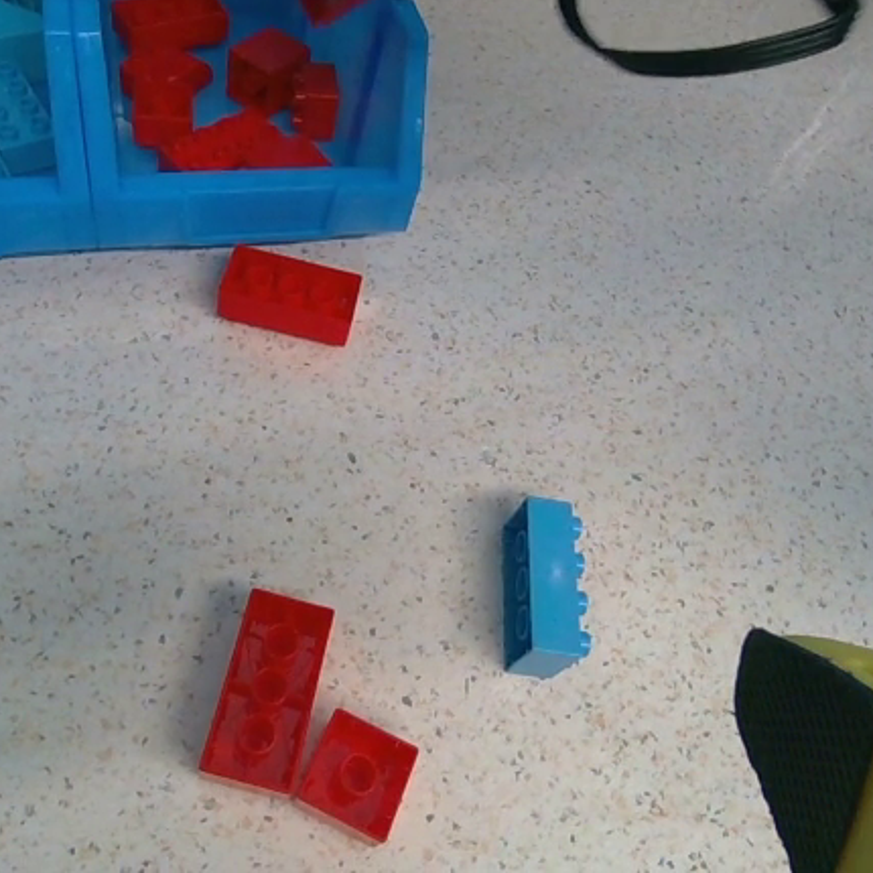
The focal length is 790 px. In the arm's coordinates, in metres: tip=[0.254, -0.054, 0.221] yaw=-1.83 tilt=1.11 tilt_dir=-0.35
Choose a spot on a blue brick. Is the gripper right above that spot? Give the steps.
Blue brick: pixel (1, 96)
Spot straight below the gripper: (249, 850)
Offset right in the picture ≈ -0.162 m
Offset up in the picture ≈ 0.334 m
Picture right, in the arm's axes = (cos(yaw), sin(yaw)) = (cos(-1.83), sin(-1.83)) = (-0.256, -0.967)
Picture up, in the arm's axes = (-sin(yaw), cos(yaw)) = (0.967, -0.256)
Move = offset right · picture right + offset up · picture up = -0.162 · (-0.256, -0.967) + 0.334 · (0.967, -0.256) = (0.364, 0.071) m
New position = tip + move = (0.254, -0.054) + (0.364, 0.071) = (0.618, 0.017) m
Length of the move = √(0.364² + 0.071²) = 0.371 m
Lined up (within 0.02 m)? 0.371 ≥ 0.02, so no
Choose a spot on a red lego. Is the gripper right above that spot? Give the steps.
Red lego: pixel (254, 750)
Spot straight below the gripper: (249, 850)
Offset right in the picture ≈ -0.002 m
Offset up in the picture ≈ 0.027 m
Picture right, in the arm's axes = (cos(yaw), sin(yaw)) = (cos(-1.83), sin(-1.83)) = (-0.256, -0.967)
Picture up, in the arm's axes = (-sin(yaw), cos(yaw)) = (0.967, -0.256)
Move = offset right · picture right + offset up · picture up = -0.002 · (-0.256, -0.967) + 0.027 · (0.967, -0.256) = (0.027, -0.005) m
New position = tip + move = (0.254, -0.054) + (0.027, -0.005) = (0.281, -0.059) m
Length of the move = √(0.027² + (-0.005)²) = 0.027 m
Lined up (within 0.02 m)? 0.027 ≥ 0.02, so no
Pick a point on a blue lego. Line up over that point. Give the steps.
Blue lego: pixel (547, 640)
Spot straight below the gripper: (249, 850)
Offset right in the picture ≈ 0.101 m
Offset up in the picture ≈ 0.067 m
Picture right, in the arm's axes = (cos(yaw), sin(yaw)) = (cos(-1.83), sin(-1.83)) = (-0.256, -0.967)
Picture up, in the arm's axes = (-sin(yaw), cos(yaw)) = (0.967, -0.256)
Move = offset right · picture right + offset up · picture up = 0.101 · (-0.256, -0.967) + 0.067 · (0.967, -0.256) = (0.039, -0.115) m
New position = tip + move = (0.254, -0.054) + (0.039, -0.115) = (0.293, -0.169) m
Length of the move = √(0.039² + (-0.115)²) = 0.121 m
Lined up already (within 0.02 m)? 0.121 ≥ 0.02, so no
